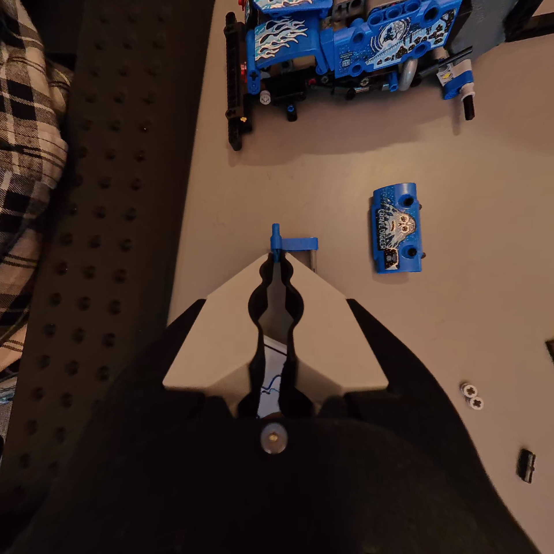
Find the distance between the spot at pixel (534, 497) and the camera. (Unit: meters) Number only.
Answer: 0.134
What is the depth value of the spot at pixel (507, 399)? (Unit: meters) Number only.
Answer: 0.141
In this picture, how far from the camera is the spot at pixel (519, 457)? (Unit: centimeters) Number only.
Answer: 13.7
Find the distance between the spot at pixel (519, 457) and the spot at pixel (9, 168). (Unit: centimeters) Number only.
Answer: 34.6
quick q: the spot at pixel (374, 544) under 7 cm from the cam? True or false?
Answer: true
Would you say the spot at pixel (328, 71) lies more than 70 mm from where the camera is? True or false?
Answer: true
